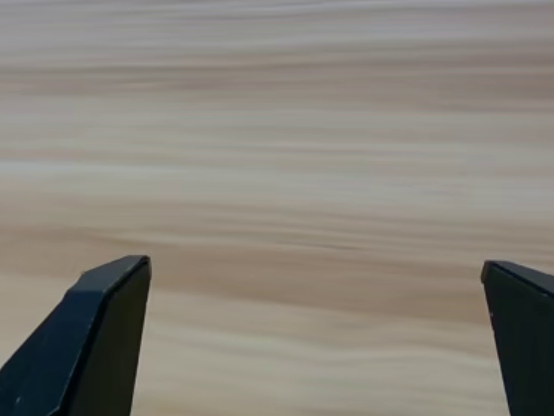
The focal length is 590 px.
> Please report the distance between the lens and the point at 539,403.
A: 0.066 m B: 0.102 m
B
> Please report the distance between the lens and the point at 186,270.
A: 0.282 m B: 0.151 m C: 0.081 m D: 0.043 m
A
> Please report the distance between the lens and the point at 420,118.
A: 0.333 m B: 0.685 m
A
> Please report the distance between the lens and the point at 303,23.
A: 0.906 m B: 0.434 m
B
